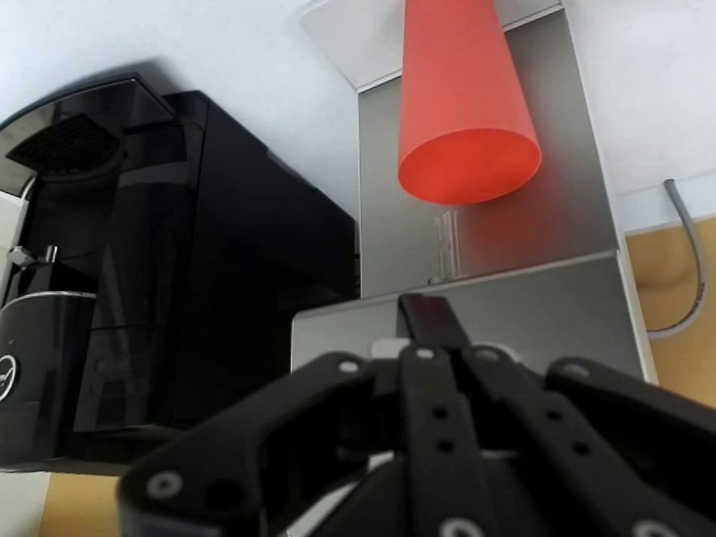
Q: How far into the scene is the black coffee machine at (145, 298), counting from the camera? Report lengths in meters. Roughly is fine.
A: Close to 0.43 meters.
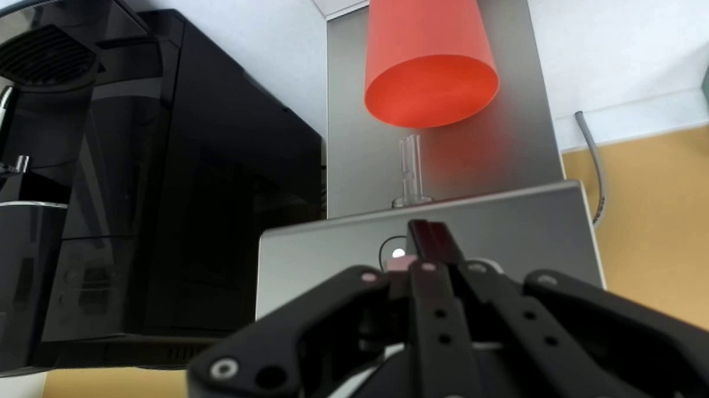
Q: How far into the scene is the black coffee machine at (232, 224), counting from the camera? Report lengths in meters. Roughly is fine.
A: Close to 0.46 meters.
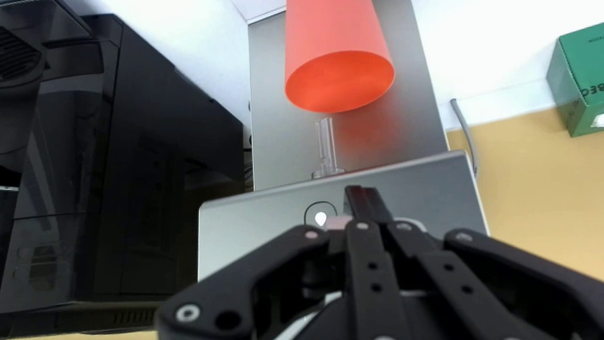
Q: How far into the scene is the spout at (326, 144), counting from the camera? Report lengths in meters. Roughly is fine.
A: Close to 0.27 meters.
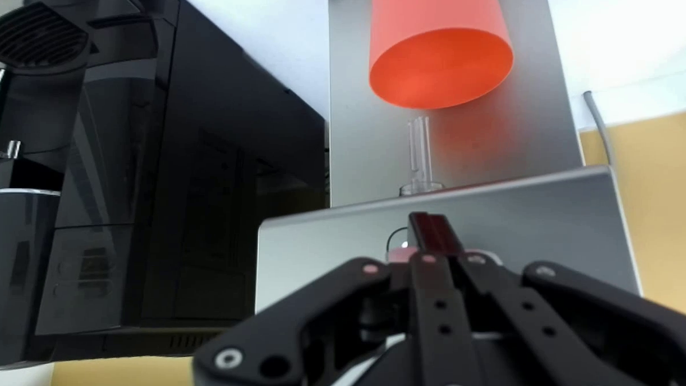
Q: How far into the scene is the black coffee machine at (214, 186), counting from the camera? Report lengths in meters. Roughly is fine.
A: Close to 0.42 meters.
